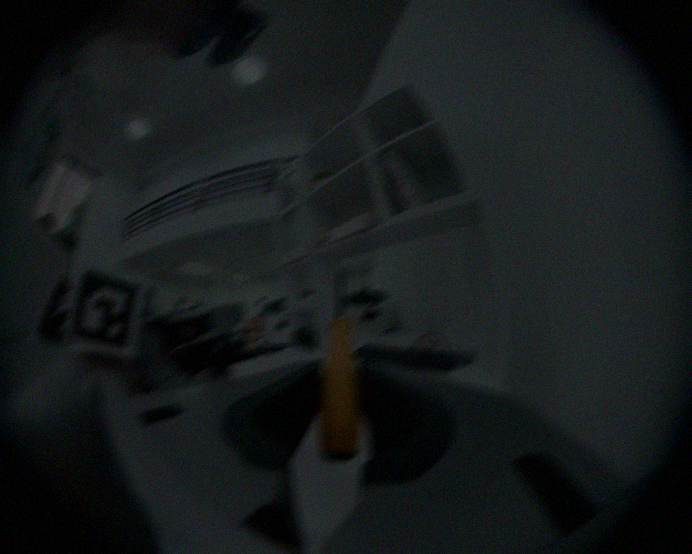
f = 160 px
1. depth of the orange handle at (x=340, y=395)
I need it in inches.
3.7 in
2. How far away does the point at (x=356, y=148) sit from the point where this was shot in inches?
32.8 in
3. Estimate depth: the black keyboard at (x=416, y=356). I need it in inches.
22.6 in
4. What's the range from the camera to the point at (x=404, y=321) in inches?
60.9 in
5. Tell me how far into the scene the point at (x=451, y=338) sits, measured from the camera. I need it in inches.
22.8 in
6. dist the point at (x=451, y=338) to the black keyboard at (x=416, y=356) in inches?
6.6 in
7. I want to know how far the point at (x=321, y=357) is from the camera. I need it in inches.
29.5 in
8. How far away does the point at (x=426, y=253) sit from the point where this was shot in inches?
41.9 in
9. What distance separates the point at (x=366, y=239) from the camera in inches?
25.0 in
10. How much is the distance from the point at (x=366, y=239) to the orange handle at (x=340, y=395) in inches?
23.6 in
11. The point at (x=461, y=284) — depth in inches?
29.7 in
